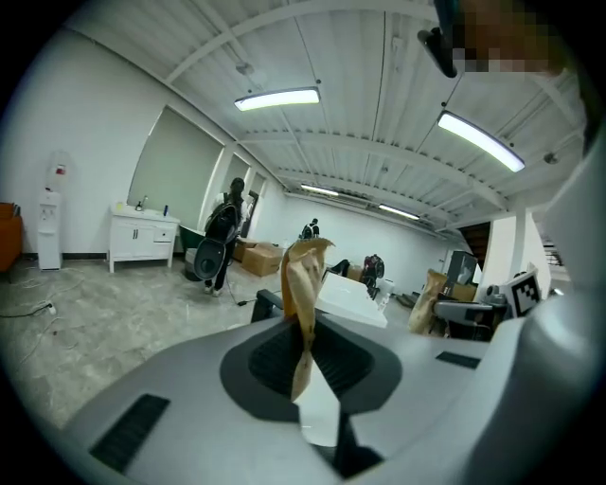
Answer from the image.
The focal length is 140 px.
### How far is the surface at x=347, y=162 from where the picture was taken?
279.8cm.

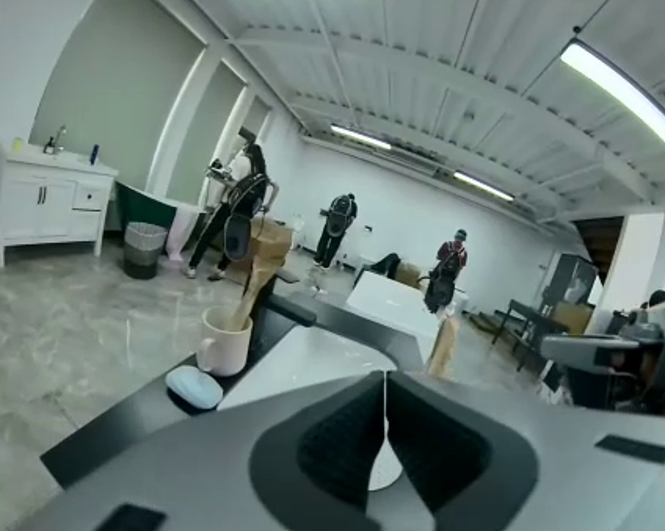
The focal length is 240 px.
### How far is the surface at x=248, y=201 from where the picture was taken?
230.2cm.

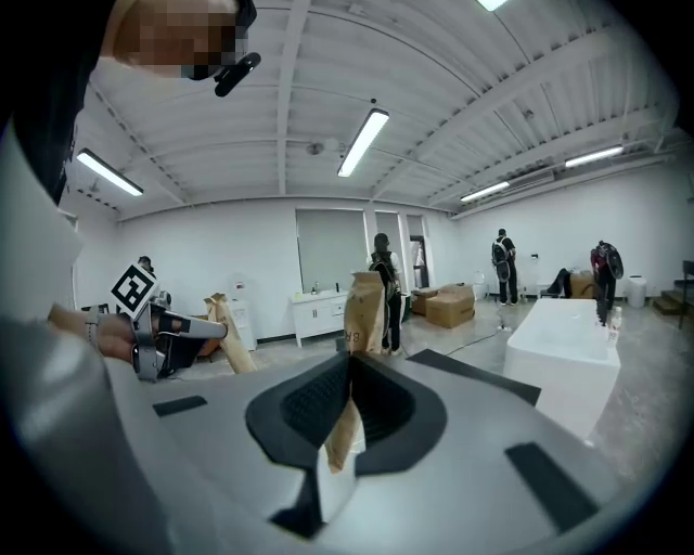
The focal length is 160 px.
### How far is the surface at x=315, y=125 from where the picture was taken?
153.8cm.

